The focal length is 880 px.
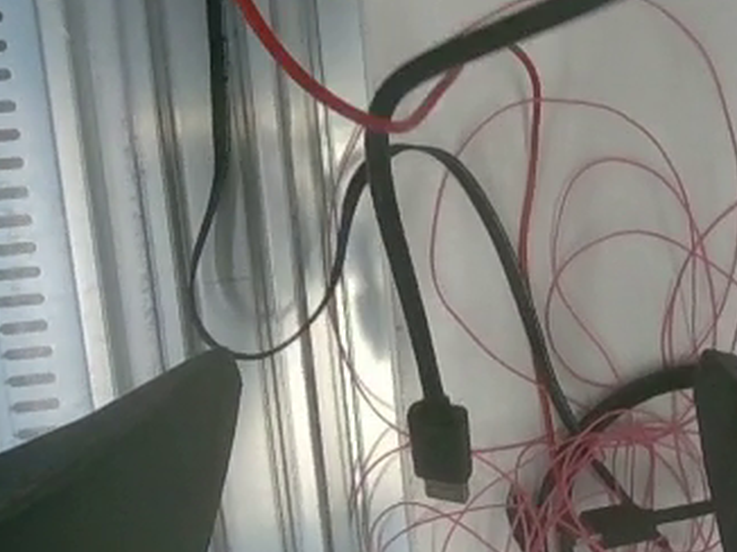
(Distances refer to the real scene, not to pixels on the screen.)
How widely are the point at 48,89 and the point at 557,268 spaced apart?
0.223 meters

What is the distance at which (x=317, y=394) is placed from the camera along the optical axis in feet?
1.272

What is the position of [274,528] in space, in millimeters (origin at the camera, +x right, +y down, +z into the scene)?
(-40, 111, 393)

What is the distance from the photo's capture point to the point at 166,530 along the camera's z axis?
0.400ft

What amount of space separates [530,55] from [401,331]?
133 mm

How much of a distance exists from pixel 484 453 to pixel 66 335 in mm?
186

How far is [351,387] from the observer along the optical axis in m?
0.390

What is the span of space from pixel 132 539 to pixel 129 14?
290mm

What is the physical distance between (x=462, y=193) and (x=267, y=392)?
0.393 feet

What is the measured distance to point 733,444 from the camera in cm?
12.4

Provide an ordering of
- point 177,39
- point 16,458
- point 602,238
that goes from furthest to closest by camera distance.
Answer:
point 602,238
point 177,39
point 16,458

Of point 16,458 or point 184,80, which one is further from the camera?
point 184,80

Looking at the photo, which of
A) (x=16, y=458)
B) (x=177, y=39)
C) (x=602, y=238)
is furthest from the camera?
(x=602, y=238)

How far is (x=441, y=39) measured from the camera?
0.374 m

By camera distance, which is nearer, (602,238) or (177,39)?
(177,39)

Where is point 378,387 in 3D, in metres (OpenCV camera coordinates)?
(0.005, 0.049, 0.391)

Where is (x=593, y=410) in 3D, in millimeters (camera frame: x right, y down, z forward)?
(104, 62, 398)

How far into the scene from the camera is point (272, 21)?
1.205ft

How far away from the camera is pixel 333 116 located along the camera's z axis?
374mm

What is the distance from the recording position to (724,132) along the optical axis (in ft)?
1.290

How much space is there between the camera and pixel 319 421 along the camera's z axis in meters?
0.390

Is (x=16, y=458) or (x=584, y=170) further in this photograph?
(x=584, y=170)

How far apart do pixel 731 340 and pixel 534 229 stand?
0.371 ft
